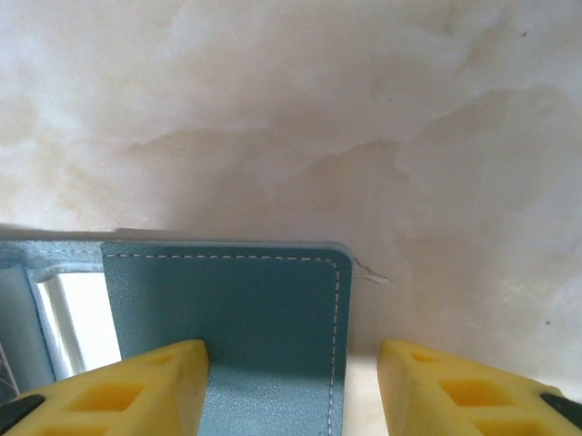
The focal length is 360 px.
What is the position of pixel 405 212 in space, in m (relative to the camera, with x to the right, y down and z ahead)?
(0.026, -0.002, 0.080)

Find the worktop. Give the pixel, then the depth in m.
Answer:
(364,109), 0.073 m

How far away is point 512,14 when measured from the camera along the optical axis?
0.219ft

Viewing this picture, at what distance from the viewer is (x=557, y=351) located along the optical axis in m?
0.092

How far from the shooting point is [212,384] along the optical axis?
3.73 inches

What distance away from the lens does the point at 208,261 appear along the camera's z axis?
0.083m

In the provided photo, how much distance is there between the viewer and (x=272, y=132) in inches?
2.97

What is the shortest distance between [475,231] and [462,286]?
0.048ft

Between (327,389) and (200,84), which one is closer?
(200,84)

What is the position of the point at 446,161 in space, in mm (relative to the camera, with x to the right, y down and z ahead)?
(33, -13, 76)

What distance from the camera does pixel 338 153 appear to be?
0.077 meters

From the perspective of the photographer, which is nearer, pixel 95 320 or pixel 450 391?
pixel 450 391

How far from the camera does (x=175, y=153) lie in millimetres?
78

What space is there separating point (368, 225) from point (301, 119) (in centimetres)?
2.8

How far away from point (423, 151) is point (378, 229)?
0.020 m

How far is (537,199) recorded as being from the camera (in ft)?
0.258
